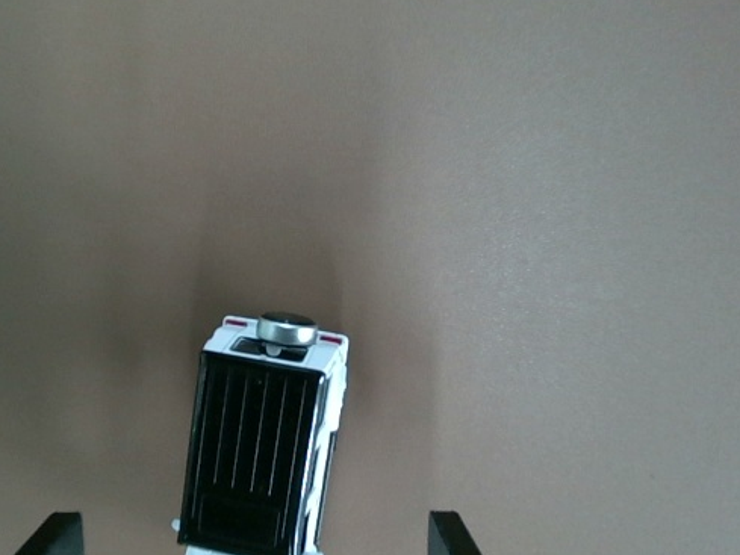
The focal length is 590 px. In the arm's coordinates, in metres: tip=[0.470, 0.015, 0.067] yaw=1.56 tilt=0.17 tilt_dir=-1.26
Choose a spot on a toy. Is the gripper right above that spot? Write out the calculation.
Toy: pixel (259, 484)
Spot straight below the gripper: (277, 476)
Offset right in the image ≈ -0.006 m
Offset up in the image ≈ -0.003 m
Image right, in the arm's axes = (cos(yaw), sin(yaw)) = (cos(1.56), sin(1.56)) = (0.011, 1.000)
Image up, in the arm's axes = (-sin(yaw), cos(yaw)) = (-1.000, 0.011)
Move = offset right × image right + offset up × image up = -0.006 × (0.011, 1.000) + (-0.003) × (-1.000, 0.011) = (0.003, -0.006) m
Goal = tip + move = (0.470, 0.015) + (0.003, -0.006) = (0.473, 0.009) m
Distance to move = √(0.003² + (-0.006)²) = 0.007 m
Lined up (within 0.02 m)? 0.007 < 0.02, so yes
